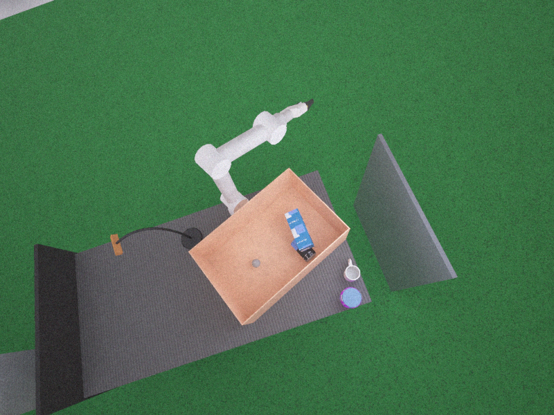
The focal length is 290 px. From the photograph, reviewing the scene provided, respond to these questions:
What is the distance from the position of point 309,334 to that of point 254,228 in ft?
3.694

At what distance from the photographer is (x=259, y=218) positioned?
5.070 feet

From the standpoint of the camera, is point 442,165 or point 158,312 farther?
point 442,165

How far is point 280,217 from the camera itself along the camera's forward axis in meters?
1.533

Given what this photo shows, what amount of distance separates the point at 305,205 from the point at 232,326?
0.696 meters

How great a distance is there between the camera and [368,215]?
2.109 meters

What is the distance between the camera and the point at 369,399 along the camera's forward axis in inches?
79.00

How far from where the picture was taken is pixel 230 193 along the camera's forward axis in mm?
1306

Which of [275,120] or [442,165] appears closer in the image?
[275,120]

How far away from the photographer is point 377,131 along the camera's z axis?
8.725 ft

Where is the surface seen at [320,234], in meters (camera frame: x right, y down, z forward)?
(0.219, 0.138, 1.476)

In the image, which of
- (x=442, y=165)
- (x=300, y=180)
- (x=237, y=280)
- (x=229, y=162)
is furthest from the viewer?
(x=442, y=165)

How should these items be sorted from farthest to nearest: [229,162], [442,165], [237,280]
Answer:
[442,165] > [237,280] > [229,162]

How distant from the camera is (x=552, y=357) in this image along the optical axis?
1.950 m

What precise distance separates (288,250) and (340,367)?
1.186 m

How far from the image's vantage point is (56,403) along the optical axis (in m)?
1.235

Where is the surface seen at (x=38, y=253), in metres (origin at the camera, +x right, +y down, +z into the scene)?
(-1.141, 0.220, 1.396)

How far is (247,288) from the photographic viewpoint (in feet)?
4.714

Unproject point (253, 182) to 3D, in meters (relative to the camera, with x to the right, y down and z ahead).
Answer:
(-0.218, -0.230, 2.658)

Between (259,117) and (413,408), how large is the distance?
6.986 feet

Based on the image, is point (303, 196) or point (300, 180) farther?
point (303, 196)

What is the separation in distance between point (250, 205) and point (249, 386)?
4.968 ft

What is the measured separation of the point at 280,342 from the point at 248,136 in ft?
5.521
